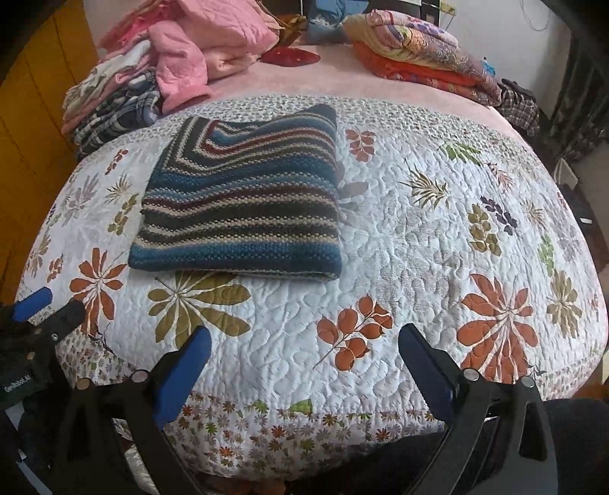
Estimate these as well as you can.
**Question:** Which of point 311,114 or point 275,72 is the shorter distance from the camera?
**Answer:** point 311,114

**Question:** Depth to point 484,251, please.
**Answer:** Looks like 0.261 m.

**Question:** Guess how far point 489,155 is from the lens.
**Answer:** I'd estimate 0.371 m.

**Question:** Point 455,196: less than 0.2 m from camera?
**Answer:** No

